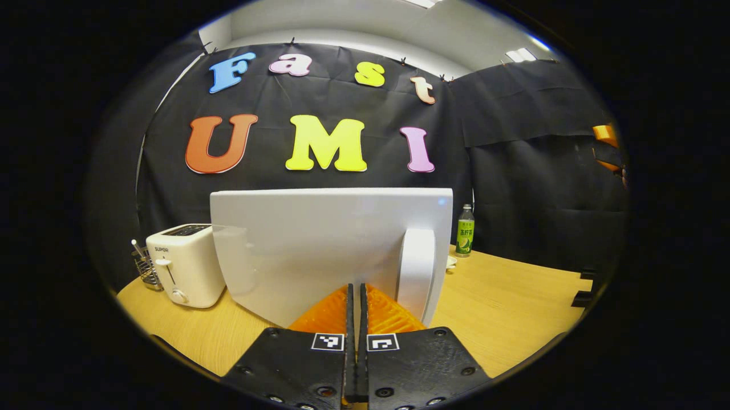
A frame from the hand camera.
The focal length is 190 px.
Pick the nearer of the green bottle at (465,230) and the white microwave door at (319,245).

The white microwave door is nearer.

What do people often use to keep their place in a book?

A bookmark

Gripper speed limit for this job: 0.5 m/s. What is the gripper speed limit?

The gripper speed limit is 0.5 m/s.

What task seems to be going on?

The gripper seems to be approaching a large white panel with a handle, perhaps to open or close it.

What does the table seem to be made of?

Light-coloured wood

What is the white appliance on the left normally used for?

It is normally used for toasting slices of bread.

